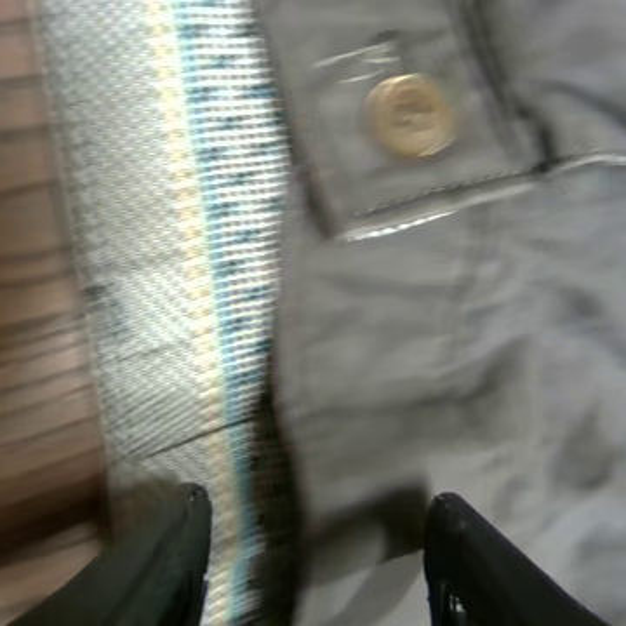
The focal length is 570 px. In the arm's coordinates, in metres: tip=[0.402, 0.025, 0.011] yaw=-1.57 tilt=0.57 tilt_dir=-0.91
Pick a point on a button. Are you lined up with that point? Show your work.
Button: at (411, 113)
Going straight down, the gripper lands at: (286, 485)
Gap right in the picture ≈ 0.032 m
Gap up in the picture ≈ 0.073 m
Picture right, in the arm's axes = (cos(yaw), sin(yaw)) = (cos(-1.57), sin(-1.57)) = (0.001, -1.000)
Picture up, in the arm's axes = (-sin(yaw), cos(yaw)) = (1.000, 0.001)
Move = gap right × picture right + gap up × picture up = 0.032 × (0.001, -1.000) + 0.073 × (1.000, 0.001) = (0.073, -0.032) m
New position = tip + move = (0.402, 0.025) + (0.073, -0.032) = (0.475, -0.007) m
Distance to move = √(0.073² + (-0.032)²) = 0.080 m
Lined up (within 0.02 m)? 0.080 ≥ 0.02, so no
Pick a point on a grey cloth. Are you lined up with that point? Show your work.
Grey cloth: at (581, 355)
Going straight down, the gripper lands at: (286, 485)
Gap right in the picture ≈ 0.079 m
Gap up in the picture ≈ 0.019 m
Picture right, in the arm's axes = (cos(yaw), sin(yaw)) = (cos(-1.57), sin(-1.57)) = (0.001, -1.000)
Picture up, in the arm's axes = (-sin(yaw), cos(yaw)) = (1.000, 0.001)
Move = gap right × picture right + gap up × picture up = 0.079 × (0.001, -1.000) + 0.019 × (1.000, 0.001) = (0.019, -0.079) m
New position = tip + move = (0.402, 0.025) + (0.019, -0.079) = (0.421, -0.054) m
Distance to move = √(0.019² + (-0.079)²) = 0.081 m
Lined up (within 0.02 m)? 0.081 ≥ 0.02, so no
